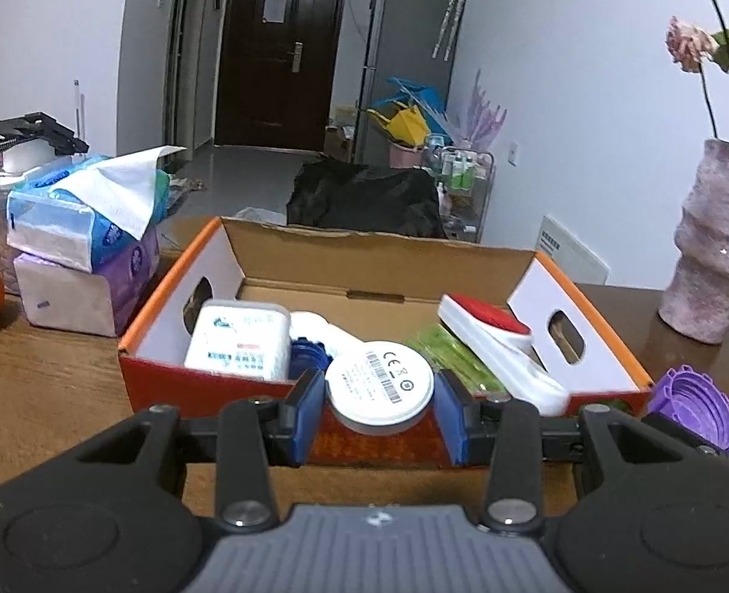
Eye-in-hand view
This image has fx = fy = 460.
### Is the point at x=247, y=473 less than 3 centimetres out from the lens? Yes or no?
no

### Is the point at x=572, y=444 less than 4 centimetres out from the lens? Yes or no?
no

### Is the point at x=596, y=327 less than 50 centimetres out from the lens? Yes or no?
yes

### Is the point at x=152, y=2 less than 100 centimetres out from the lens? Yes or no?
no

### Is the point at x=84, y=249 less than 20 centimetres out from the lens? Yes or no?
no

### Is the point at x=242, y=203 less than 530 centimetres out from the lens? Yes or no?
yes

